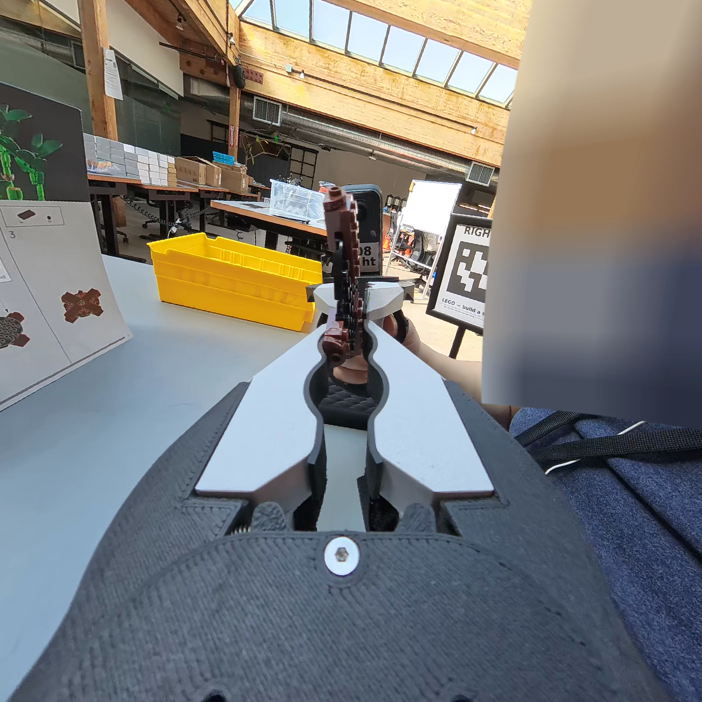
camera to the surface at (447, 300) distance pls
Approx. 92.7 cm
camera to the surface at (644, 506) distance pls
Approx. 18.7 cm
camera to the surface at (70, 142) distance pls
Approx. 31.4 cm
camera to the surface at (465, 338) distance pls
Approx. 311.6 cm
